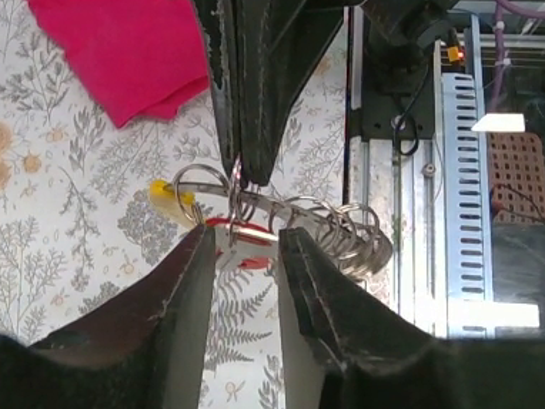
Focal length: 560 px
What's the distance from my viewpoint to the spot at pixel column 368, row 54? About 21.8 inches
In this picture, how far from the camera is the spot at pixel column 497, row 188? About 20.8 inches
If I drew a straight line from the spot at pixel column 531, row 59 to the spot at pixel column 298, row 124, how long would it be? About 9.8 inches
How far off is the spot at pixel column 531, row 59 from whoever took this picture? About 22.2 inches
What's the depth to the spot at pixel column 298, row 124? About 21.8 inches
how far away is the spot at pixel column 447, row 87 from the camera in this shot About 21.9 inches
